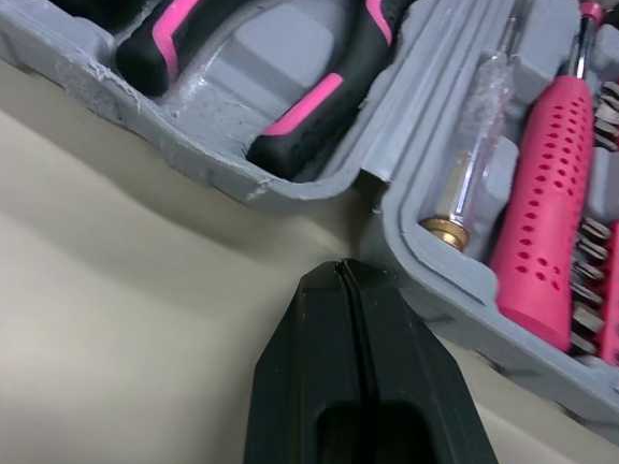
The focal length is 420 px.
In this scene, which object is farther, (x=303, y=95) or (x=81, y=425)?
(x=303, y=95)

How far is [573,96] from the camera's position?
0.136m

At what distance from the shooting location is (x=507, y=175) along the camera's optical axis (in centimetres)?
12.2

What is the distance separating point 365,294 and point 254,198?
0.031 meters

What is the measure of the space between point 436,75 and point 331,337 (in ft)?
0.285

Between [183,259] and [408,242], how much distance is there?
5.1 centimetres

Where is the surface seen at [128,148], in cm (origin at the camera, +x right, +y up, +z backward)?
(-4.4, 2.0, -10.1)

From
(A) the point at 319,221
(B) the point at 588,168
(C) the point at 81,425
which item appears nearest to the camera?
(C) the point at 81,425

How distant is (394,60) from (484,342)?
0.079 metres

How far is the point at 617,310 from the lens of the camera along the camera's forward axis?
110mm

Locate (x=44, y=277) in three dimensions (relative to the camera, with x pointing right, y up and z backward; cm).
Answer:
(-5.6, -1.0, -8.7)

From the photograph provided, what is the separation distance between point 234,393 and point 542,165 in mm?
105

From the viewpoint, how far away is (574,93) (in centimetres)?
13.7

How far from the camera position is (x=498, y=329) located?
9.1 cm

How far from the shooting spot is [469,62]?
0.411ft

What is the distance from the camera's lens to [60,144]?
9.7 cm

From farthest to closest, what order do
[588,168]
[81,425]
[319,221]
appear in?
[588,168] > [319,221] > [81,425]

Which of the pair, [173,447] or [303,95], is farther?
[303,95]

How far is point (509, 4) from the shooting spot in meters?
0.149

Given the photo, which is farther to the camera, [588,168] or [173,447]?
[588,168]

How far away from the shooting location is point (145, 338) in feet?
0.290

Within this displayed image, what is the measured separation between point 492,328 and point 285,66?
82 millimetres

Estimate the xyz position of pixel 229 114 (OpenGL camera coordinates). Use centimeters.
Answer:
(-2.0, 2.9, -10.3)
